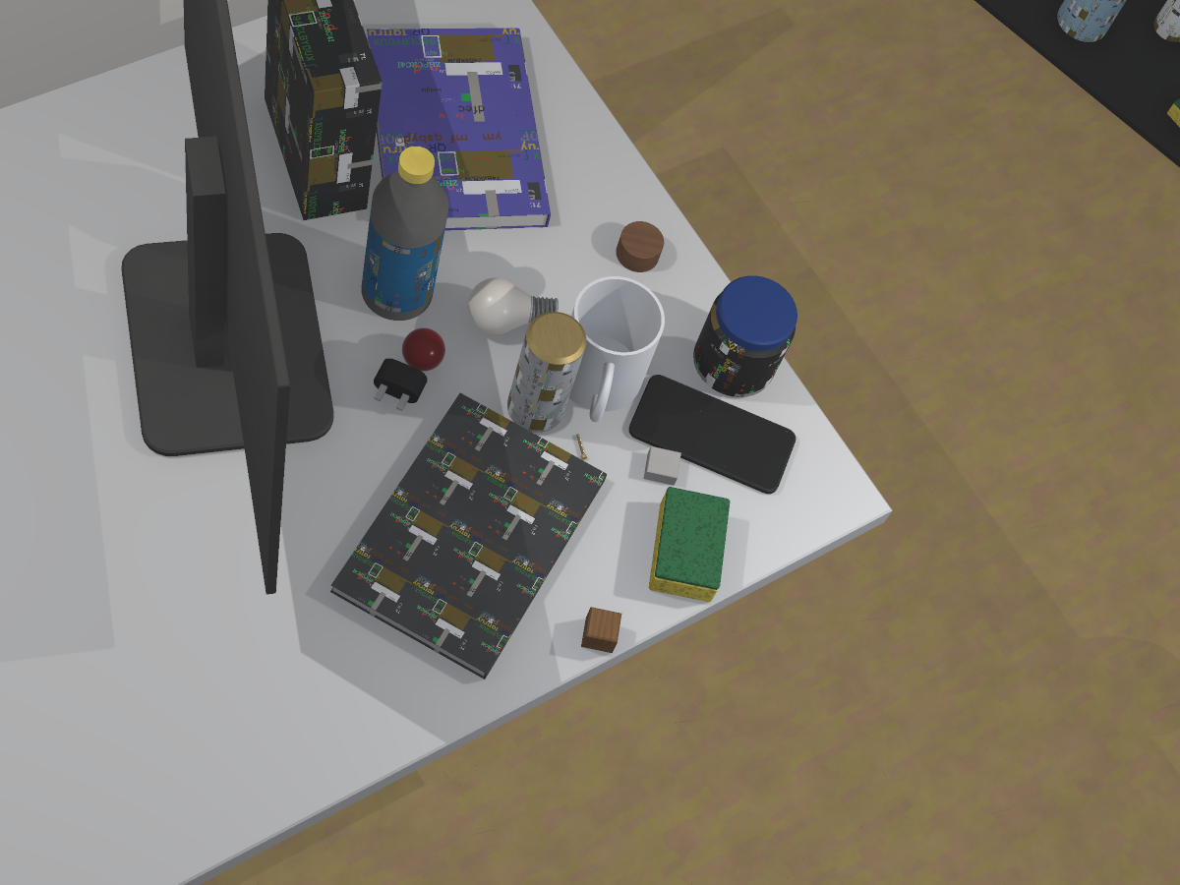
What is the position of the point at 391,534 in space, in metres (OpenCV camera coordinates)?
(-0.173, 0.080, 1.685)

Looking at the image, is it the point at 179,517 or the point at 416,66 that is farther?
the point at 416,66

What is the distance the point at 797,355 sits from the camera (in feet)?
9.507

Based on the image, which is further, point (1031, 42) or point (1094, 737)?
point (1031, 42)

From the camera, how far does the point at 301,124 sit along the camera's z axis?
1.742 metres

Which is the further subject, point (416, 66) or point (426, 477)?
point (416, 66)

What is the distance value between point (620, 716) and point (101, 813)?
3.695 feet

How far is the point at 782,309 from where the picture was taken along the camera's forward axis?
1.761 meters

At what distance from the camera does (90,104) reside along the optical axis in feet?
6.091

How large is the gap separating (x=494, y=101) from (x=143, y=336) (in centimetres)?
42.9

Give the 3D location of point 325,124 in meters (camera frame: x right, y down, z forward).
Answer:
(-0.234, -0.282, 1.711)

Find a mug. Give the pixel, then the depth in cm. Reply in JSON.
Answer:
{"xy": [618, 328], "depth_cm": 181.2}

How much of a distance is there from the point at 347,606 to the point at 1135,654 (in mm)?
1486

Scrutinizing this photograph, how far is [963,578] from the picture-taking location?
2.769 meters

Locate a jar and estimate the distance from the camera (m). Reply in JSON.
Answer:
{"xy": [745, 336], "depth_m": 1.740}

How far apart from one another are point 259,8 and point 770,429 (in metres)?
0.716

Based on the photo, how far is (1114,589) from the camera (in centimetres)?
280.3

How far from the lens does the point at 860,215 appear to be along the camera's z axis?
119.66 inches

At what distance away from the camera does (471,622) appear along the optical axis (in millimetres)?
1659
